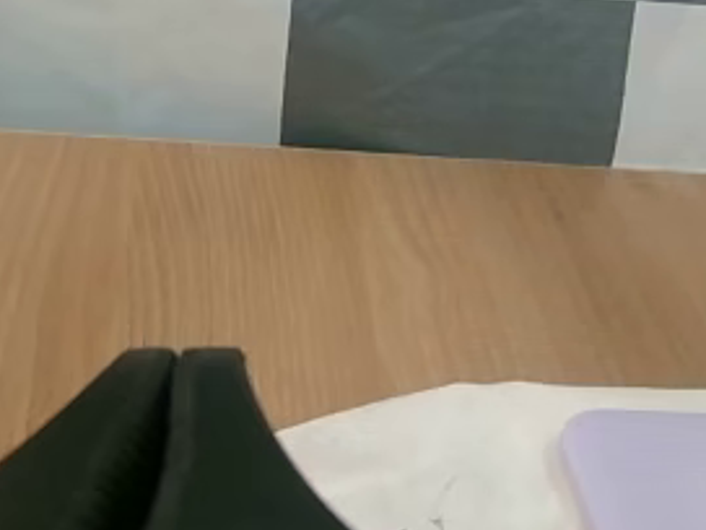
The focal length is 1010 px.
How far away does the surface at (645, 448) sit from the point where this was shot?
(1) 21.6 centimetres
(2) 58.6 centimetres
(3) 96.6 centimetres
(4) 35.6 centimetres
(1) 21.6 centimetres

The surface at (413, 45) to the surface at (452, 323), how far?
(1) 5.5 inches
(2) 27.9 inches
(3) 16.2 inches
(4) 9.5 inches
(1) 5.5 inches

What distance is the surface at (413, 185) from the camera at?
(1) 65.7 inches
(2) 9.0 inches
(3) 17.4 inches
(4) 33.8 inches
(3) 17.4 inches

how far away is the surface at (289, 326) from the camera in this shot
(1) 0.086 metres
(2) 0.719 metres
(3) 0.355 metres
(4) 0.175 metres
(3) 0.355 metres

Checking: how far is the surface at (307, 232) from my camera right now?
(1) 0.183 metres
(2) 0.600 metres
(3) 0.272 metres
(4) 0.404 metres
(4) 0.404 metres

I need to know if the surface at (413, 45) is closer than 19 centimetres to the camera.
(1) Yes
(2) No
(2) No

